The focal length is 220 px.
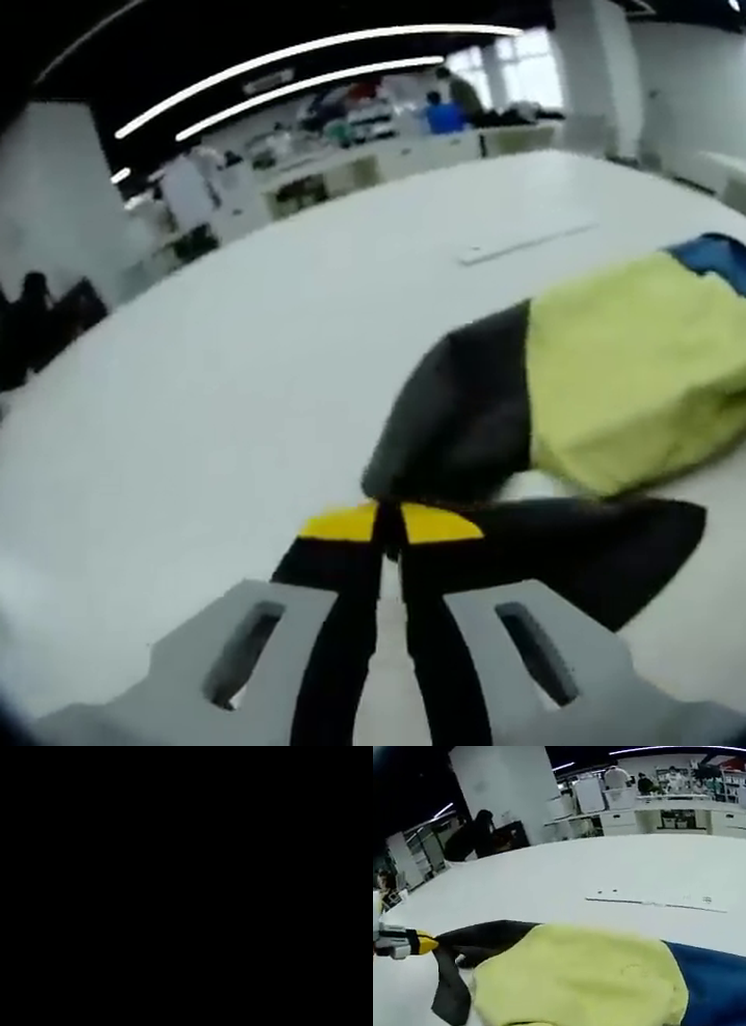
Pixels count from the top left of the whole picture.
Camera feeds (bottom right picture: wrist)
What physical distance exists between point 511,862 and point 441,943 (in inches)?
29.63

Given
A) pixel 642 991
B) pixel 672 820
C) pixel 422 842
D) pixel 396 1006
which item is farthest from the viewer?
pixel 422 842

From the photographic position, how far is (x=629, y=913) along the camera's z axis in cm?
38.4

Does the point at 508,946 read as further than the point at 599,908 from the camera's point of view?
No

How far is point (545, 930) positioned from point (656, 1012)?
0.218 m

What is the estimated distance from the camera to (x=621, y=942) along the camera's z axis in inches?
11.17

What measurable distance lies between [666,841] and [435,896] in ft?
3.649

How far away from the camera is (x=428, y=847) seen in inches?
212.95

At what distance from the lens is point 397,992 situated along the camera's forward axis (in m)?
0.338

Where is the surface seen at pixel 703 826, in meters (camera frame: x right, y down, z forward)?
(2.795, -1.363, 3.593)

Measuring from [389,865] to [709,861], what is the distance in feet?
20.847

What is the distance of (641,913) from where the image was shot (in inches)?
14.73

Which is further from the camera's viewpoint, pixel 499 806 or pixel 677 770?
pixel 677 770

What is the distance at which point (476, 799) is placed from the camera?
2869 mm

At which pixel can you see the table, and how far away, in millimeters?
[695,871], 478 millimeters

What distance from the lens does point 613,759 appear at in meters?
5.529

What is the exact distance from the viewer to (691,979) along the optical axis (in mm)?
203

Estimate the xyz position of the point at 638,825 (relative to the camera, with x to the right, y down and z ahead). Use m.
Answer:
(0.805, -0.663, 2.125)
